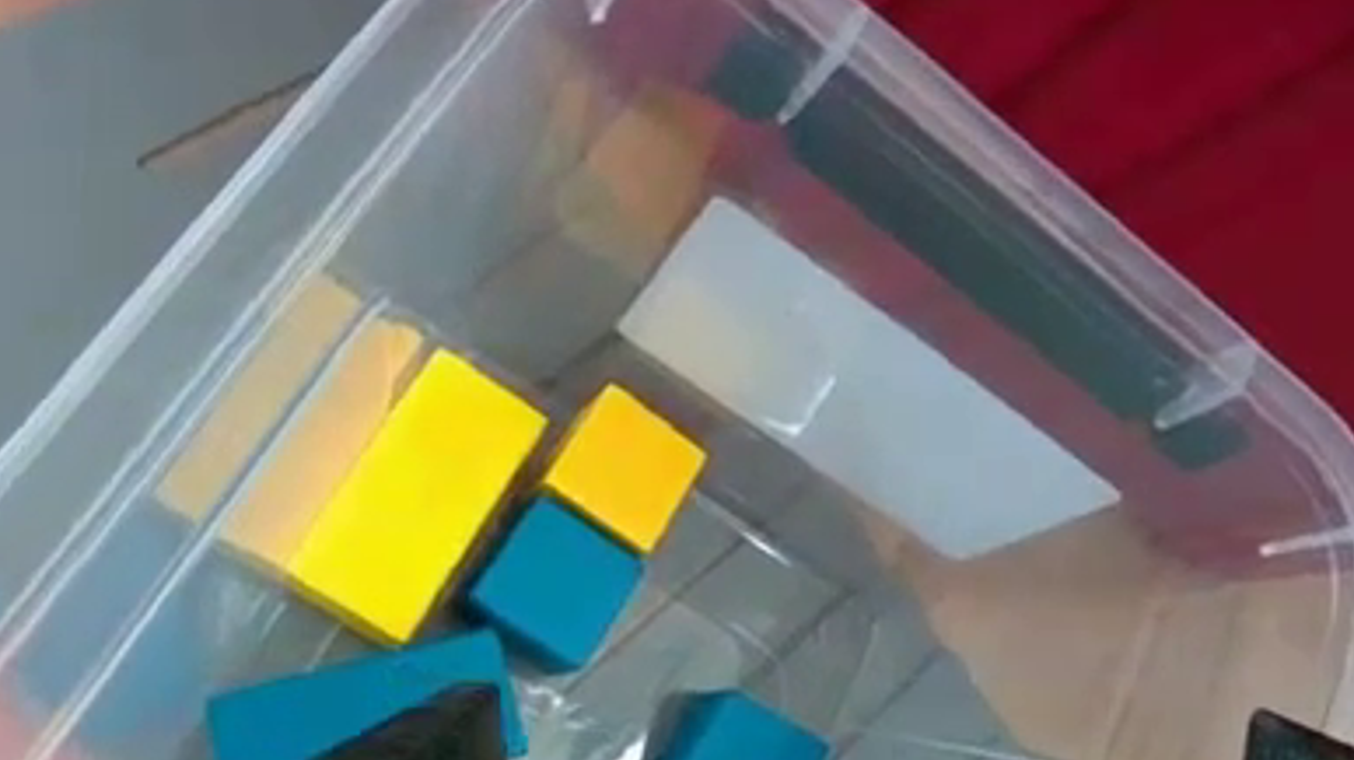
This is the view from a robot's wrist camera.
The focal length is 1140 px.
d(the small yellow cube seen at [624, 471], the small blue cube seen at [561, 576]) (cm): 3.1
the small blue cube seen at [561, 576] est. width (cm): 3.2
the small yellow cube seen at [624, 471] real width (cm): 3.2
the small yellow cube seen at [624, 471] range from camera (cm): 28.1
